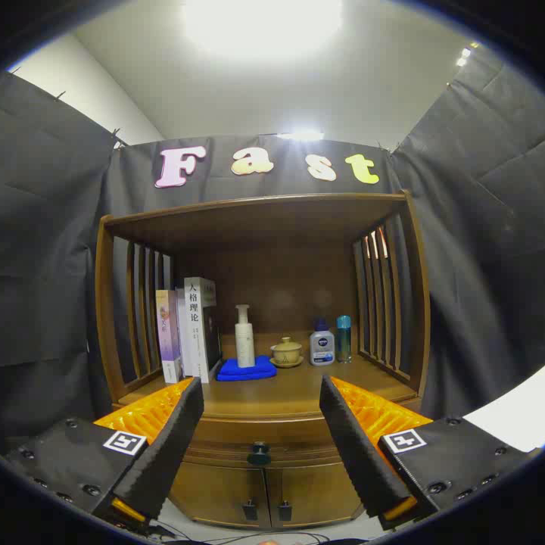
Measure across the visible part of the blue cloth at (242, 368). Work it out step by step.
Actual span ≈ 12.1 cm
Opposite edges: (219, 371), (273, 365)
Apparent span = √((273 − 219)² + (371 − 365)²) = 54 px
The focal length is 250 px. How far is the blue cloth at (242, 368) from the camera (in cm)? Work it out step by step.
Depth = focal length × actual span ÷ apparent span = 250 × 12.1 ÷ 54 = 56.0 cm
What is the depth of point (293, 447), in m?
0.308
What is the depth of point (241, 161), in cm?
131.1
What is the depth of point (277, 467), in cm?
28.8
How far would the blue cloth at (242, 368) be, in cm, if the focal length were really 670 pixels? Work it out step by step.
Depth = focal length × actual span ÷ apparent span = 670 × 12.1 ÷ 54 = 150.1 cm
